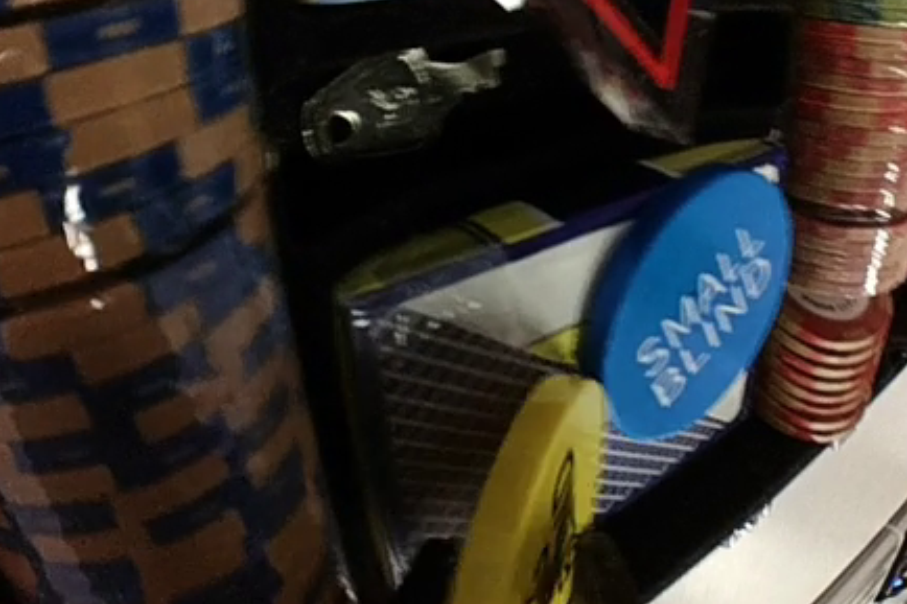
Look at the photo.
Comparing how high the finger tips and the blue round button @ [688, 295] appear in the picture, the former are lower.
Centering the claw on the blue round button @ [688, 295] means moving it 3 centimetres to the right and 3 centimetres up.
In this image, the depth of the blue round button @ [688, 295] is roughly 11 centimetres.
